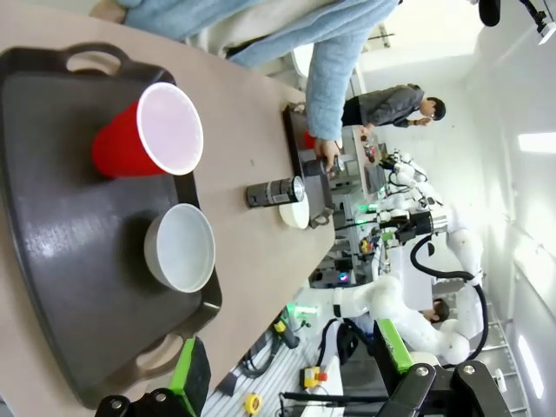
Find how much deeper the point at (340, 272) is than the point at (362, 161) in this image.
approx. 0.7 m
How far is the loose can at (274, 190) from me, looking through this camera?
approx. 0.6 m
Which of the two, the point at (215, 209) or the point at (358, 223), is further from the camera?
the point at (358, 223)
Using depth, how far is the loose can at (274, 190) from the point at (362, 161)?
approx. 1.9 m
how far away is the point at (411, 23) from the camera in this shot
approx. 3.4 m
Let me know whether the point at (77, 236) is farther from the camera than 0.2 m. (yes/no)
yes
